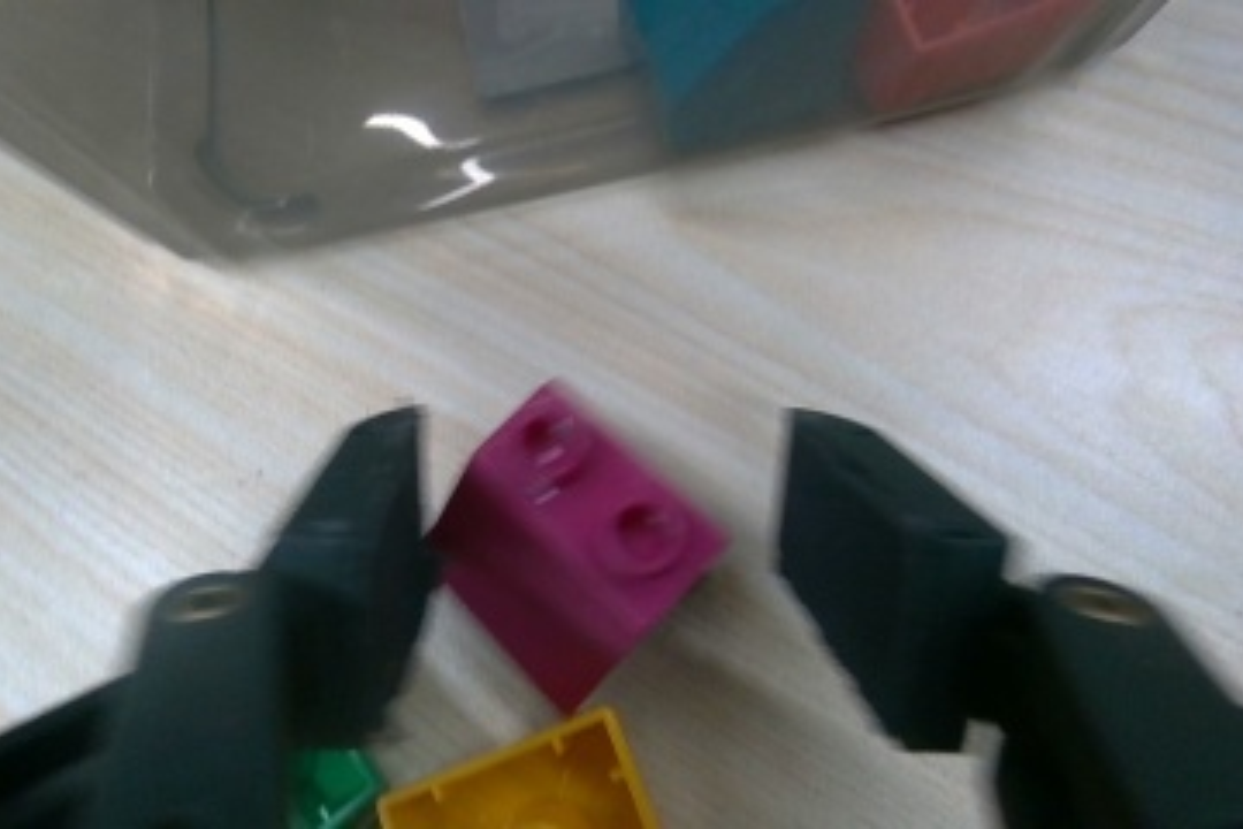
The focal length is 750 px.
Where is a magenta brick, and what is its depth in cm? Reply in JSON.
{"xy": [578, 547], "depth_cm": 9.0}
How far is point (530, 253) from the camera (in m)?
0.141
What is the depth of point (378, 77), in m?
0.156
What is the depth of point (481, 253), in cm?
14.2
